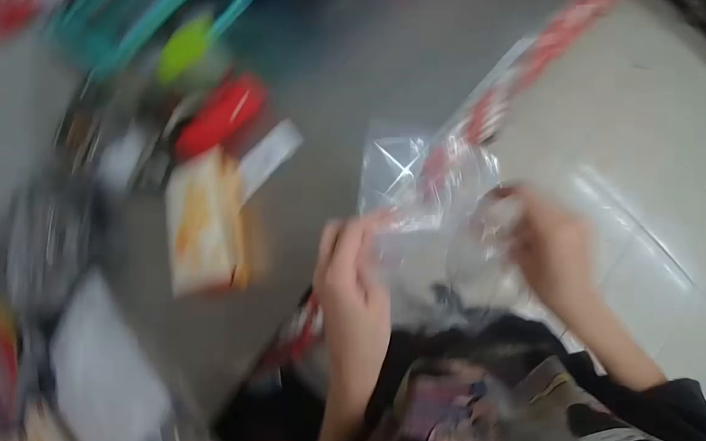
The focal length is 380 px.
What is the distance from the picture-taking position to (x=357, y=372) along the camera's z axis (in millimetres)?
273

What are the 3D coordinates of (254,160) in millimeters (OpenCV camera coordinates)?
(-158, -97, 585)

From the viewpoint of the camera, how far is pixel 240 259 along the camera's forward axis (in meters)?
0.53

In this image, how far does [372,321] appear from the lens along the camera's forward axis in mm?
273

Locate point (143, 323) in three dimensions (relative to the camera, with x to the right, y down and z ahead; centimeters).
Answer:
(-38.1, 16.6, 57.8)

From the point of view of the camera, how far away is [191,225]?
1.695ft

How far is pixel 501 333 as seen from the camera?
1.379ft

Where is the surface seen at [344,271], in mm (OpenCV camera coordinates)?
(-6, 37, 275)

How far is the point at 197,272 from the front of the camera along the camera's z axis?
50.8cm

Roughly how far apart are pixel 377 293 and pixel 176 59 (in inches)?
21.66

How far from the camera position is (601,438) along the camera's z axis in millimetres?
165

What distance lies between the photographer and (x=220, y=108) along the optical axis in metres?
0.57

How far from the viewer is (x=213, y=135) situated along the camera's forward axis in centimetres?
59.9
